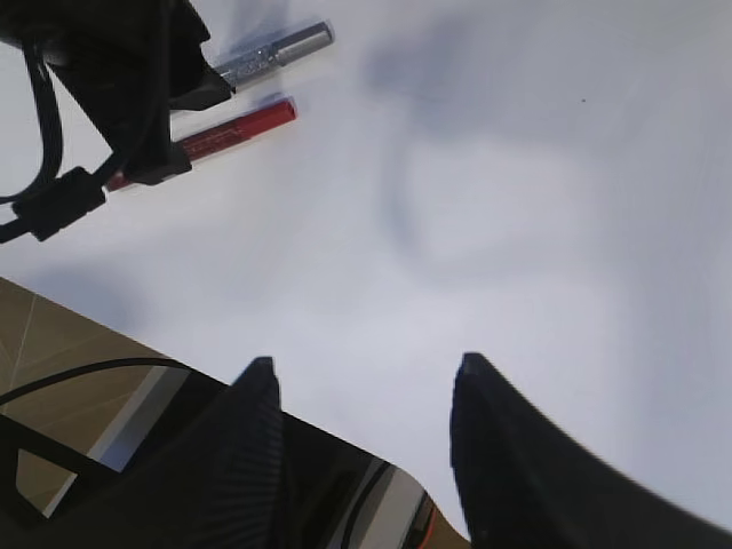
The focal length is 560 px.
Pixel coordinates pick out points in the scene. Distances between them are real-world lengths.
* **dist pixel (228,451) to pixel (157,233):** 30 centimeters.
* **pixel (480,479) range from camera:** 10 centimeters.
* **pixel (80,327) to pixel (480,479) straight line:** 135 centimeters.
* **farther from lens, pixel (150,475) or pixel (157,233):** Pixel (157,233).
* **straight-line distance pixel (214,137) to pixel (150,475):** 28 centimeters.
